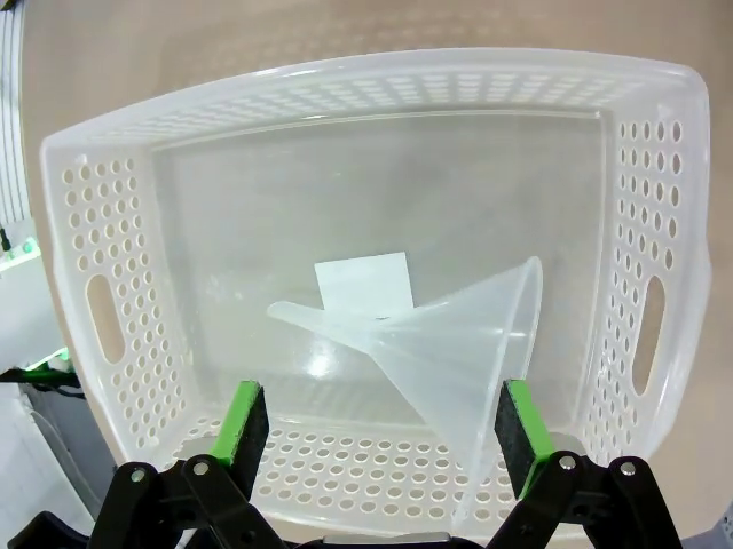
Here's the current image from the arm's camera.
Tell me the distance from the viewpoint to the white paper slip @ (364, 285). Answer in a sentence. It's 22.7cm away.
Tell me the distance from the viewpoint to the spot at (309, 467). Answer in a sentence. It's 23.1cm away.
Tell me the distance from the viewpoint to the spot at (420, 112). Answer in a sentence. It's 19.0cm away.
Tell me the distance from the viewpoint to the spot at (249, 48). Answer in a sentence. It's 19.5cm away.
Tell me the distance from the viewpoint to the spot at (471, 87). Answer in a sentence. It's 14.3cm away.
